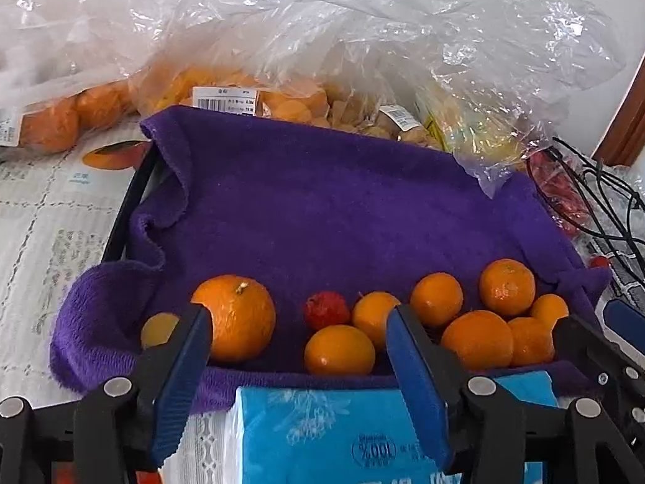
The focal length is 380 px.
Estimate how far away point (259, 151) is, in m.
0.297
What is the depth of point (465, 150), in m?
0.284
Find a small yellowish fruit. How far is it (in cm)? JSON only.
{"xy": [158, 328], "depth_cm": 16.7}
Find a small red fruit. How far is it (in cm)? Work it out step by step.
Position in the image: (326, 309)
Endpoints: (303, 315), (346, 304)
Apparent size = sqrt((346 - 303)^2 + (315 - 304)^2) = 44 px
True size ≈ 2.4 cm
Distance = focal length * true size / apparent size = 380 * 2.4 / 44 = 20.7 cm
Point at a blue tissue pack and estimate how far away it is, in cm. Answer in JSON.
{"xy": [343, 479], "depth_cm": 10.4}
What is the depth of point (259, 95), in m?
0.296
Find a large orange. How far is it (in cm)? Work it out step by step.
Position in the image: (236, 316)
Endpoints: (223, 276), (253, 357)
Apparent size = sqrt((253 - 223)^2 + (357 - 276)^2) = 86 px
True size ≈ 4.1 cm
Distance = focal length * true size / apparent size = 380 * 4.1 / 86 = 18.1 cm
